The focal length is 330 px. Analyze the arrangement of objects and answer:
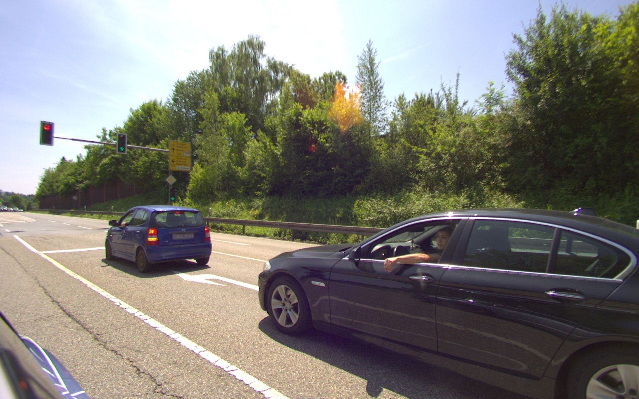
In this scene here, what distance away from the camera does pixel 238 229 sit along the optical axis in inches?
785

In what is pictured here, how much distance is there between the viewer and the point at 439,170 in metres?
15.8

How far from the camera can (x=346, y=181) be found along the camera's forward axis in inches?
712

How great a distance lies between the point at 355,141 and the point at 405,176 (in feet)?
12.6

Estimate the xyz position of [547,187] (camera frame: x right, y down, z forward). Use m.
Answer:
(8.69, -0.41, 12.38)

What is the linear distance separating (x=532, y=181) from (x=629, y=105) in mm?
3578

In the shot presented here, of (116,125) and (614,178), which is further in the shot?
(116,125)

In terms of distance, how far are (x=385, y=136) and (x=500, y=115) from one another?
25.9 feet

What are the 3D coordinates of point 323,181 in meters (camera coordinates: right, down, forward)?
(0.56, -0.94, 19.34)

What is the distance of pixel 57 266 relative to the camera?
7.53m

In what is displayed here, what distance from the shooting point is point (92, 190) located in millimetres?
50918

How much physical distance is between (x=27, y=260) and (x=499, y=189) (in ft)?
51.4

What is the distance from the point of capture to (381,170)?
58.1 feet

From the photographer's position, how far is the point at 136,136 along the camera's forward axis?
4354 cm

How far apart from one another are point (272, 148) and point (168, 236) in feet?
53.2

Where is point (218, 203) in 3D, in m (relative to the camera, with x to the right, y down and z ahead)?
(-7.68, 0.38, 26.64)

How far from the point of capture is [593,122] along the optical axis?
10858 mm

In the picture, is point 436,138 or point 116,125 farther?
point 116,125

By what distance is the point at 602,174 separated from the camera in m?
10.9

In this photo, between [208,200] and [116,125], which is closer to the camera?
[208,200]

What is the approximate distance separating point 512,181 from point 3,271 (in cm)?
1584

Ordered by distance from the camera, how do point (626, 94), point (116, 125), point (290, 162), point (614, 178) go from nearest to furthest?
point (626, 94), point (614, 178), point (290, 162), point (116, 125)

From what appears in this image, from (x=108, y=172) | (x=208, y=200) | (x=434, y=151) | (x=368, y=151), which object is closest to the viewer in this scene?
(x=434, y=151)
